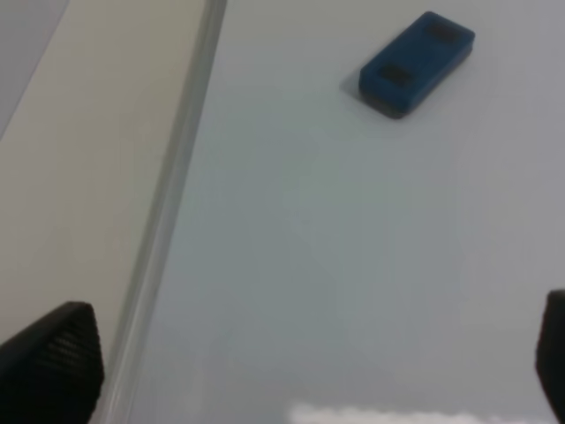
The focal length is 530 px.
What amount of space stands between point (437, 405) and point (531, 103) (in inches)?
10.38

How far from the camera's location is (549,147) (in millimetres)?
428

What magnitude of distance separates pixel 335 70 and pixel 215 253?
20.3 centimetres

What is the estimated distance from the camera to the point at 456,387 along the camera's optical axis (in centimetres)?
34.4

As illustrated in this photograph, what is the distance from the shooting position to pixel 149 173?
434 mm

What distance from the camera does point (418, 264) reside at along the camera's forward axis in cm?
38.3

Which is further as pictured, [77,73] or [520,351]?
[77,73]

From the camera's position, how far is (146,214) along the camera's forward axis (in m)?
0.416

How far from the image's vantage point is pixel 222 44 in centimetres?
50.0

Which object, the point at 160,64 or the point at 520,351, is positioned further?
the point at 160,64

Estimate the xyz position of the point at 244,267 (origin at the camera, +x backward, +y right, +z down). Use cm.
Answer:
(-38.9, -3.2, 3.8)

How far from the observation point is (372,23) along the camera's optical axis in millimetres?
503

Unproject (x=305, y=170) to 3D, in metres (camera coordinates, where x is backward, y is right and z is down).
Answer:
(-0.427, 0.015, -0.035)

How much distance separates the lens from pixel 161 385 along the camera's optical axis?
0.351 m

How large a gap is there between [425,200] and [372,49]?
162 mm

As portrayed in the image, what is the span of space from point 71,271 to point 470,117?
0.336m

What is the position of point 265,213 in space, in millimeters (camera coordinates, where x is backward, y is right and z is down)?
(-409, -17, -2)

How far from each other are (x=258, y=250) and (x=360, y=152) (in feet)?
0.391

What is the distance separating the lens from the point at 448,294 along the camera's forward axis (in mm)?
372

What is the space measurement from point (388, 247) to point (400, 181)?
0.060 meters
